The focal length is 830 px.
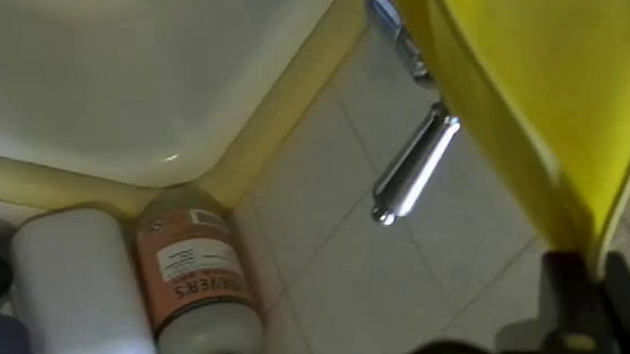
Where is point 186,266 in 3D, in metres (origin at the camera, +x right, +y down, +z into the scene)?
(-0.084, 0.060, 0.561)

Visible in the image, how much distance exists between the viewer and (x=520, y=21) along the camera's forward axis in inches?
6.40

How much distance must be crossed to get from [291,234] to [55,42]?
22.7 centimetres

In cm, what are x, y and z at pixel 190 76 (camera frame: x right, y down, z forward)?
(-8.8, -7.2, 62.4)

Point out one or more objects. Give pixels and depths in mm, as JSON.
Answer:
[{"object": "held glove", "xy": [542, 26], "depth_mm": 161}]

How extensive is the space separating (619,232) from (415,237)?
0.439 feet

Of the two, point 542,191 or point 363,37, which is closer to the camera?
point 542,191

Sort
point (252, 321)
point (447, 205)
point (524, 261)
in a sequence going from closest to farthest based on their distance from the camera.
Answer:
point (524, 261) → point (447, 205) → point (252, 321)

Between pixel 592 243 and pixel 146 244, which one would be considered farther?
pixel 146 244

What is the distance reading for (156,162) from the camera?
2.008 feet

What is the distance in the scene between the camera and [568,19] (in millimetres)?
159

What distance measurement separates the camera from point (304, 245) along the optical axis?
1.829 ft

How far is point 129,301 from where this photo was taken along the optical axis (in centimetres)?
54.5

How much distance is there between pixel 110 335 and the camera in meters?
0.52

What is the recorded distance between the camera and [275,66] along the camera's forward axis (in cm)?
59.7

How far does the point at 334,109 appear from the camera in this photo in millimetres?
567

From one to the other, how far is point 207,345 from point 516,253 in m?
0.22

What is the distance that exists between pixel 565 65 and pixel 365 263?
14.02 inches
